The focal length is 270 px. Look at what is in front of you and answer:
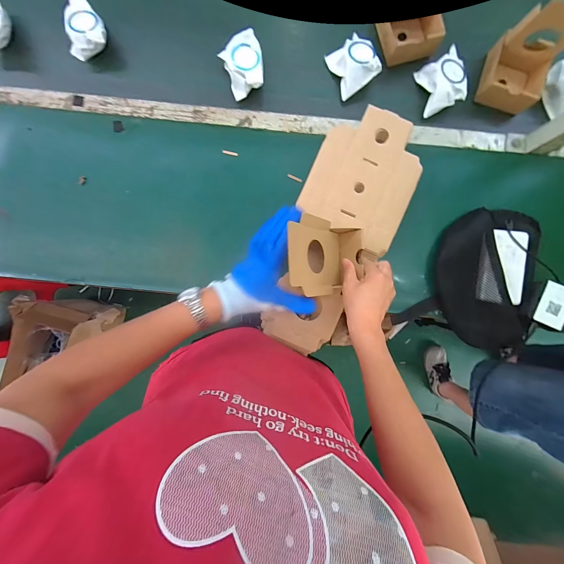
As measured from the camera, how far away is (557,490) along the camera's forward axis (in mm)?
1289

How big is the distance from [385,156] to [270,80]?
11.49 inches

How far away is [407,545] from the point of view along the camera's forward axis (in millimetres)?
176

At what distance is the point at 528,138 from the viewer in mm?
560

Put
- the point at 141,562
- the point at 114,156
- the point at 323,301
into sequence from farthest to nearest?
the point at 114,156
the point at 323,301
the point at 141,562

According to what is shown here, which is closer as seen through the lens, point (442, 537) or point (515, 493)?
point (442, 537)

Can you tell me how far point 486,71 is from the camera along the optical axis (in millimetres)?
562

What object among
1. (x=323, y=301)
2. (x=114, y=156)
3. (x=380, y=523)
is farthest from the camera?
(x=114, y=156)

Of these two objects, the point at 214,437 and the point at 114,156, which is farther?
the point at 114,156

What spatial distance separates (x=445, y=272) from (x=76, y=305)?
127.8 cm

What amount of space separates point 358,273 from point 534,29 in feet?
1.806

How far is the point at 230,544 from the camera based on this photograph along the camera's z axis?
0.149 m

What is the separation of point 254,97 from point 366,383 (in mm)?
587

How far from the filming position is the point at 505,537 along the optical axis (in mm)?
1304

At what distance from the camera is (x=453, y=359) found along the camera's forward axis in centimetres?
126.4

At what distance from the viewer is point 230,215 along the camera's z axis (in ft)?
1.871

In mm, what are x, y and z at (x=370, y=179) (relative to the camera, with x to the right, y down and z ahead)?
(168, -194, 512)

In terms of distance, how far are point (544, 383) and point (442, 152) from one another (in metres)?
0.737

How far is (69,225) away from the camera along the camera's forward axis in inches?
21.41

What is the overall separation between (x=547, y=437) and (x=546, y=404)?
0.088 m

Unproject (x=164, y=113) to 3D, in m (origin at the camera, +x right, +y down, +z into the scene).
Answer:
(-0.241, -0.348, 0.557)

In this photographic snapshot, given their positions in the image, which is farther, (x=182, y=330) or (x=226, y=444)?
(x=182, y=330)

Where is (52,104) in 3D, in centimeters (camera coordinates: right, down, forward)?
(-47.2, -36.5, 55.6)
